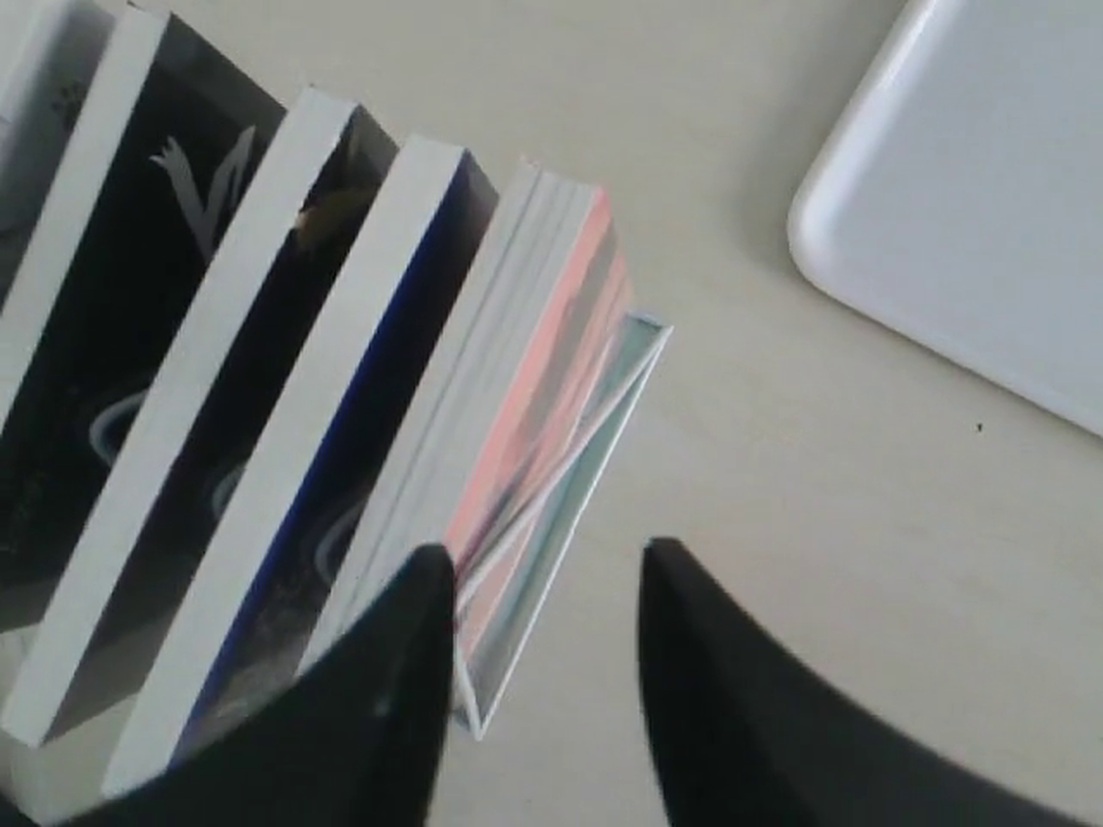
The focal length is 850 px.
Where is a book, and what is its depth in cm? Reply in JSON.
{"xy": [281, 254], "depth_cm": 16.9}
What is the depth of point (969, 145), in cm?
34.0
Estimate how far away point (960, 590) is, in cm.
32.8
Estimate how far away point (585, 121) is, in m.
0.376
